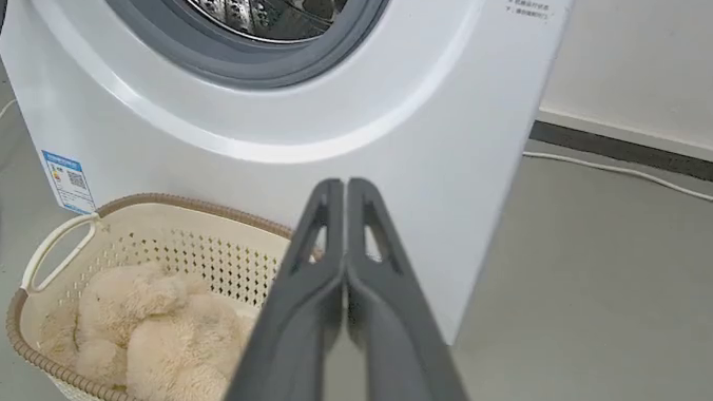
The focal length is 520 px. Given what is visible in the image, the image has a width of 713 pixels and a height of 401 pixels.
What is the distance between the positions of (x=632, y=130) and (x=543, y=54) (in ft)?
2.148

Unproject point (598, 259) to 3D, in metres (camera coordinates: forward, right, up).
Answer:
(0.809, 0.367, -0.088)

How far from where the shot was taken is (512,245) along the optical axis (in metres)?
0.815

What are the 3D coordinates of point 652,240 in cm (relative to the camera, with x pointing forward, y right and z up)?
(84.3, 46.8, -6.2)

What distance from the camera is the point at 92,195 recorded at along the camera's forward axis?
0.700 m

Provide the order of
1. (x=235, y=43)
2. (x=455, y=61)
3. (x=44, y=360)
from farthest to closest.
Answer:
(x=235, y=43), (x=44, y=360), (x=455, y=61)

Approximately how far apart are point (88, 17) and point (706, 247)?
93.7 cm

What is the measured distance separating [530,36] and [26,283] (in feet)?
1.692

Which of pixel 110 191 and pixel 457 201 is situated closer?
pixel 457 201

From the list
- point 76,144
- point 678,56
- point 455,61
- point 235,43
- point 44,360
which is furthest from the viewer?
point 678,56

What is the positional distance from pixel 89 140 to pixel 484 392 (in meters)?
0.572

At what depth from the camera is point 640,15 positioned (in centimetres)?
80.5

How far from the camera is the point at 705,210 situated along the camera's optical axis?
90.3 cm

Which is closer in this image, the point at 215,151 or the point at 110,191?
the point at 215,151

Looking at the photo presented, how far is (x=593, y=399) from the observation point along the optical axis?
0.643m

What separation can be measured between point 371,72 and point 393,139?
0.210 feet

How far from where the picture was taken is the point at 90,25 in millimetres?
533

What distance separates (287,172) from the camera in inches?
21.39

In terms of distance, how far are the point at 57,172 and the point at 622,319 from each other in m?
0.804

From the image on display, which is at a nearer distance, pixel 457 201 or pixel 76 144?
pixel 457 201

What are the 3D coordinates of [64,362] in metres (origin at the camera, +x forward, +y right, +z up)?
(0.520, -0.296, -0.164)

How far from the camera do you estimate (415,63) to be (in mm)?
434

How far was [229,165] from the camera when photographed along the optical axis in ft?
1.852
